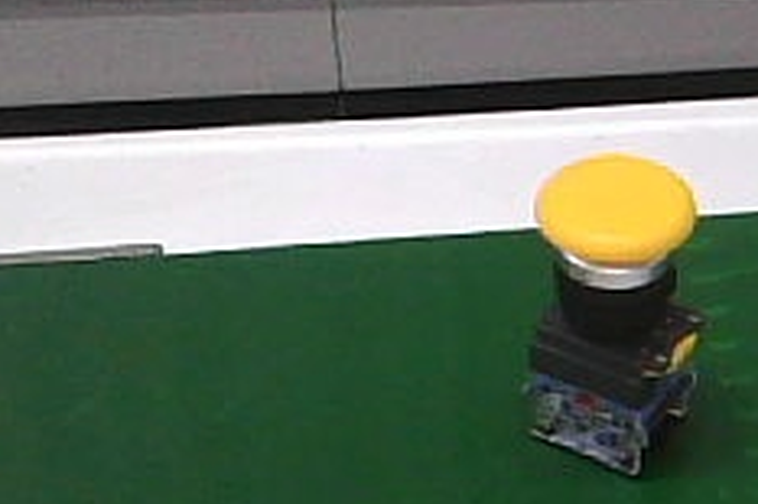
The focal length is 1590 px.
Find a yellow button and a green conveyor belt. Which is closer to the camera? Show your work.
Yellow button: pixel (619, 209), depth ≈ 37.4 cm
Green conveyor belt: pixel (242, 443), depth ≈ 41.3 cm
Comparison: 37.4 < 41.3
Answer: yellow button
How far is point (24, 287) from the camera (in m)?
0.454
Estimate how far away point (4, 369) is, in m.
0.431
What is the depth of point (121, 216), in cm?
59.5
